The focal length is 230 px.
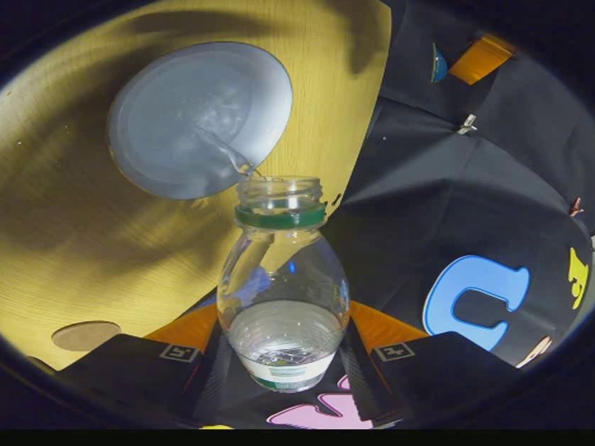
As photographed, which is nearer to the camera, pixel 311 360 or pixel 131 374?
pixel 131 374

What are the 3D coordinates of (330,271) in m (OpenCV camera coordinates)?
(0.014, 0.023, 0.096)

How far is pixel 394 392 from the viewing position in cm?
5.0

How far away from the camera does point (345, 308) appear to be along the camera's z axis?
99mm

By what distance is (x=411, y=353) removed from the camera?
69 mm

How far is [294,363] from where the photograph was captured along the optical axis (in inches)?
3.50

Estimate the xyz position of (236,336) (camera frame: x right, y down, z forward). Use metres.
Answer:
(-0.026, 0.057, 0.091)

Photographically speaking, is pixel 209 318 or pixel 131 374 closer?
pixel 131 374

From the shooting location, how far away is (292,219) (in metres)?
0.085

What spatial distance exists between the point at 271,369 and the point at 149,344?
5.8cm

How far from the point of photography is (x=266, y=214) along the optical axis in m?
0.085

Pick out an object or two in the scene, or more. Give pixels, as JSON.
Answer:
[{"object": "water bottle", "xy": [282, 289]}, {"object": "coaster", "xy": [86, 335]}, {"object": "open teacup", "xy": [200, 120]}]

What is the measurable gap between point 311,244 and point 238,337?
57 mm

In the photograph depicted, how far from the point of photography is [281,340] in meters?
0.088

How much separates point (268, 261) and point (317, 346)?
5.0 cm

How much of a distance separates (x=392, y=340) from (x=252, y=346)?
6.3cm

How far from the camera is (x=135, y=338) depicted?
0.221 feet

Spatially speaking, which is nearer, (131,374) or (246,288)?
(131,374)
